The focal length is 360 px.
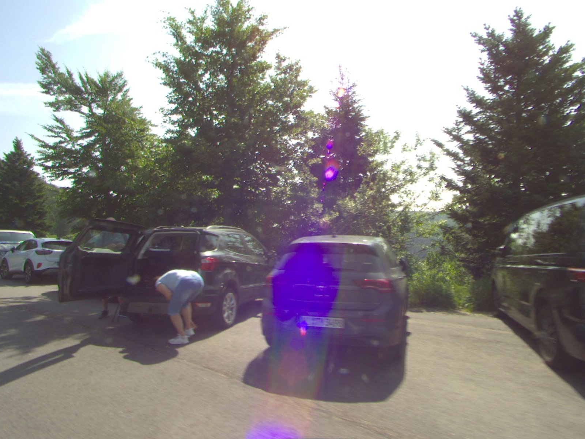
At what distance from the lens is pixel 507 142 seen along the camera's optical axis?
9.74 m

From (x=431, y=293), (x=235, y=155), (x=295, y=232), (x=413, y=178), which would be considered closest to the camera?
(x=431, y=293)

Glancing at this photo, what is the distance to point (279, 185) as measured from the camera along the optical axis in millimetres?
13388

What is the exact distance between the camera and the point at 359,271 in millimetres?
3879

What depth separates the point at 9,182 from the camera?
128 feet

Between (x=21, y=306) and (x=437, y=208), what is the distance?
40.3 ft

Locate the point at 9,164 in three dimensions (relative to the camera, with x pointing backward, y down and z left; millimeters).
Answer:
(-39032, -5482, 29137)

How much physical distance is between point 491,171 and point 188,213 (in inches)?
387

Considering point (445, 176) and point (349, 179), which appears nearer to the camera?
point (445, 176)

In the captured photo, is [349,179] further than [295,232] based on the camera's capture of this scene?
Yes

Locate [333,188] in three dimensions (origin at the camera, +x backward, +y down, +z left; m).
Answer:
(-14.67, -1.23, -1.69)

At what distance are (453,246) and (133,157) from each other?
14708 mm

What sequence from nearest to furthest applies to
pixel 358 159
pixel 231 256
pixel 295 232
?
pixel 231 256, pixel 295 232, pixel 358 159

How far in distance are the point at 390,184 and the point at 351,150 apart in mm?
4779

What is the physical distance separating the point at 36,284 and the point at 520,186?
612 inches

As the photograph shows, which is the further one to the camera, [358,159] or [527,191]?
[358,159]

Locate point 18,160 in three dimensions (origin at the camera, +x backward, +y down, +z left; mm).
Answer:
(-39766, -5997, 28787)

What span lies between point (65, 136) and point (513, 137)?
62.4 feet

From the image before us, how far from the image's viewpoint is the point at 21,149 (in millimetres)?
40478

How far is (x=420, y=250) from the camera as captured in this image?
13548 millimetres

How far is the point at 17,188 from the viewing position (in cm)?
3836

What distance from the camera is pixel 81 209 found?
16298mm

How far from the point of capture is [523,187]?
33.6 ft
